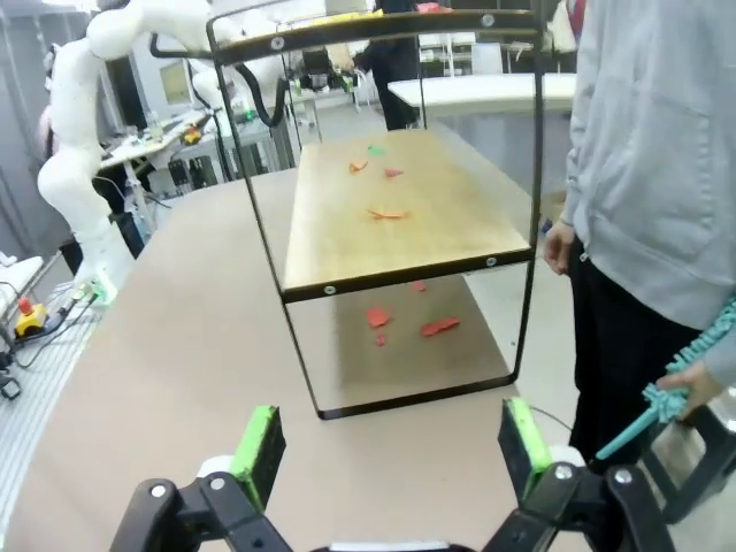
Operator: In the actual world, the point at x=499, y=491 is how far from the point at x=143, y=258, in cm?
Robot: 84.9 cm.
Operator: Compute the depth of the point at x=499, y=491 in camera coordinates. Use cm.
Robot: 30.0 cm.
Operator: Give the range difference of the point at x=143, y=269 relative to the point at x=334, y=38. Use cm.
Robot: 58.0 cm.
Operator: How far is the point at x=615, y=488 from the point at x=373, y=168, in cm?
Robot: 45.2 cm.
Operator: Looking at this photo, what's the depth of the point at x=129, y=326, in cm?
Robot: 64.4 cm.
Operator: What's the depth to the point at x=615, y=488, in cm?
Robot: 7.8 cm.
